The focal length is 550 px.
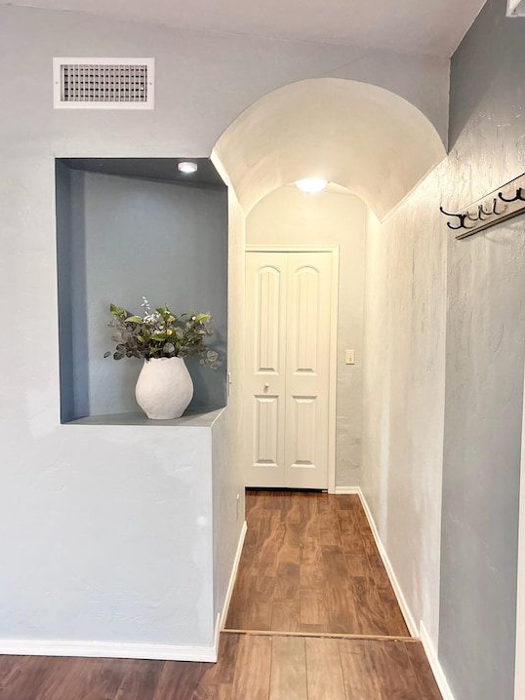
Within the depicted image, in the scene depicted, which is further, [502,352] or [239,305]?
[239,305]

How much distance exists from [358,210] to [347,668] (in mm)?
3255

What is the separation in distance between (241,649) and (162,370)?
1.19 m

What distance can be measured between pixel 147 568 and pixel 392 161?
2.11 meters

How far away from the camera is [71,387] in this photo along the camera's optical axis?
2.37 metres

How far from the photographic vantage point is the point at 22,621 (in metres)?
2.21

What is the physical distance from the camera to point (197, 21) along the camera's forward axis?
6.51 feet

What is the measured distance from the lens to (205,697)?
196 cm

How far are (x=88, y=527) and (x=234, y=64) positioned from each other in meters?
1.87

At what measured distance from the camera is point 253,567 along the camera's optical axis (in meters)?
3.07

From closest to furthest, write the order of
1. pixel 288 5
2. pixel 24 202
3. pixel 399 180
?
pixel 288 5, pixel 24 202, pixel 399 180

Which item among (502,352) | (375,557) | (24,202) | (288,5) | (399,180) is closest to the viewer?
(502,352)

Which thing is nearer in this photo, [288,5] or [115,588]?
[288,5]

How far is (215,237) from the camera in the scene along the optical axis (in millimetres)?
2551

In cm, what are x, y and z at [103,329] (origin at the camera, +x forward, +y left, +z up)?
(244, 70, 9)

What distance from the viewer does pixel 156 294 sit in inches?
98.7

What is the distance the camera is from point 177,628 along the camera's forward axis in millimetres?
2185

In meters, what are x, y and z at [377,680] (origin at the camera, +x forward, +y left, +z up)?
(2.06, -0.43, -1.23)

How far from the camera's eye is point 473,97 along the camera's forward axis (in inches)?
69.4

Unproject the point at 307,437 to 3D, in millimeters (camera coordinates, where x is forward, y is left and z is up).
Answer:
(4486, -368, -710)

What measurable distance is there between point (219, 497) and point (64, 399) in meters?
0.75

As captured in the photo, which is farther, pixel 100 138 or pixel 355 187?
pixel 355 187

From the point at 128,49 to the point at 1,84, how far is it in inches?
19.8
